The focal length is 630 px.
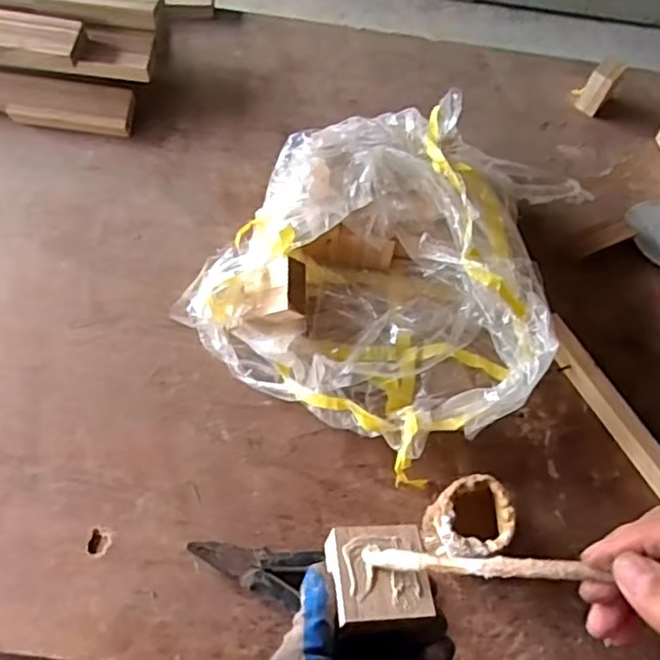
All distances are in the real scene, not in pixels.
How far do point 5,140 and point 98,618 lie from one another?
0.560 meters

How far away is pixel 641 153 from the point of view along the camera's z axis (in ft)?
2.613

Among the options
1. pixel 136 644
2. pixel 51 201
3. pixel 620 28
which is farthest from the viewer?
pixel 620 28

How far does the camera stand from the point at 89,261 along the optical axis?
0.706m

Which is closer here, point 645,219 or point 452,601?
point 452,601

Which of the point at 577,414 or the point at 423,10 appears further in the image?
the point at 423,10

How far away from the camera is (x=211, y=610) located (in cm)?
54.8

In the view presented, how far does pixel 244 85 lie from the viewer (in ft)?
2.716

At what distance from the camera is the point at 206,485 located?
596mm

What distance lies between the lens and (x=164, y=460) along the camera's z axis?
0.604m

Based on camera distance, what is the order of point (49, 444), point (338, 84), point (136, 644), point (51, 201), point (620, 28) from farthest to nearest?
point (620, 28) → point (338, 84) → point (51, 201) → point (49, 444) → point (136, 644)

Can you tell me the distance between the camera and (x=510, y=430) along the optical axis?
2.076 feet

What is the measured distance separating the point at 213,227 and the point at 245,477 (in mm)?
289

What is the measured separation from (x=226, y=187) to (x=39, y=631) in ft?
1.635

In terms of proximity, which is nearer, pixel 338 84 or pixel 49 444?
pixel 49 444

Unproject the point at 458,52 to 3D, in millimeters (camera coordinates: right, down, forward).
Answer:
(175, -377, 851)

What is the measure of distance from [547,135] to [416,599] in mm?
624

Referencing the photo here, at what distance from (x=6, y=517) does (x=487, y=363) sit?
48.9 cm

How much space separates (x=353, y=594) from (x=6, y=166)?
0.648 meters

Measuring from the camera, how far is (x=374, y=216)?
643mm

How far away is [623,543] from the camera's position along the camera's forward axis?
302mm

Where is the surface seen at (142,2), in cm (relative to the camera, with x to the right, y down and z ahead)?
(-22.2, -38.9, 74.4)

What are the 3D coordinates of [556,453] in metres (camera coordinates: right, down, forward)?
(0.229, 0.124, 0.633)
